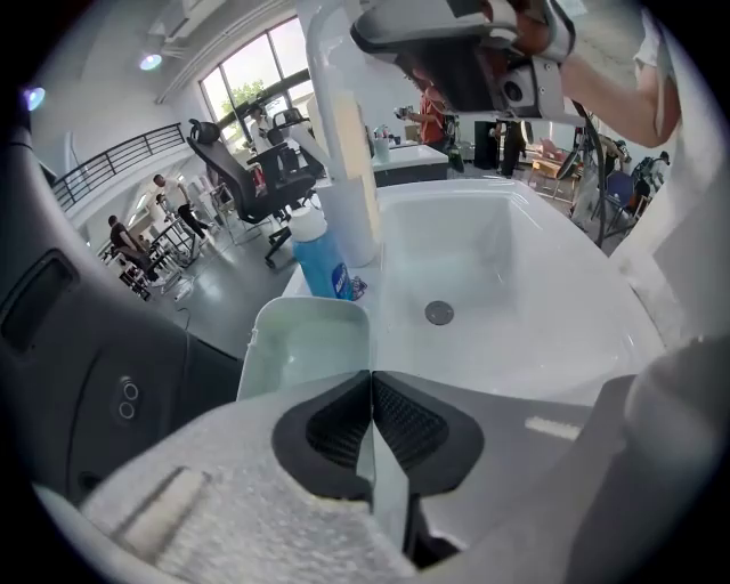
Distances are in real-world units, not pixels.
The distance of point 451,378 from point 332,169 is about 14 in.
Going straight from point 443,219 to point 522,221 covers 7 in.
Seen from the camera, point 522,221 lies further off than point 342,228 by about 3 in.
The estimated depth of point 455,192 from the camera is 13 in.
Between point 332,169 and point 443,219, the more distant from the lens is point 443,219.
